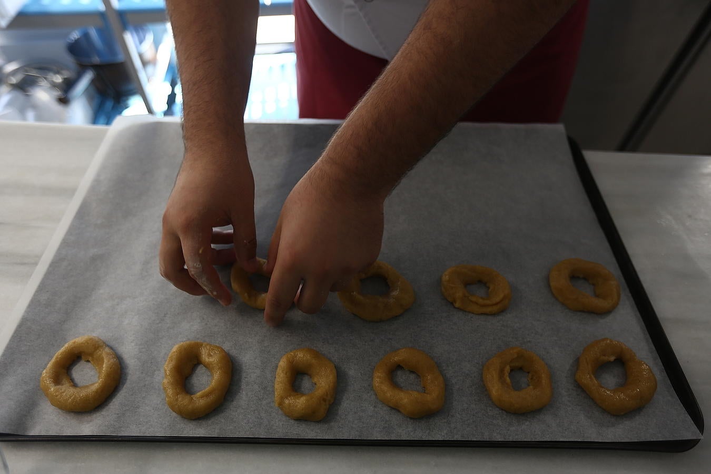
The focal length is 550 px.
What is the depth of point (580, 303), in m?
0.52
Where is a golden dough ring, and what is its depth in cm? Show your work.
Pixel: (620, 394)
Edge pixels: (582, 351), (648, 402)
Apparent size = √((648 − 582)² + (402 − 351)²) = 83 px
Physical size ≈ 7.1 cm
Depth = focal length × physical size ÷ apparent size = 550 × 7.1 ÷ 83 = 47.0 cm
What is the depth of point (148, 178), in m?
0.63
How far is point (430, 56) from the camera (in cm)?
37.7
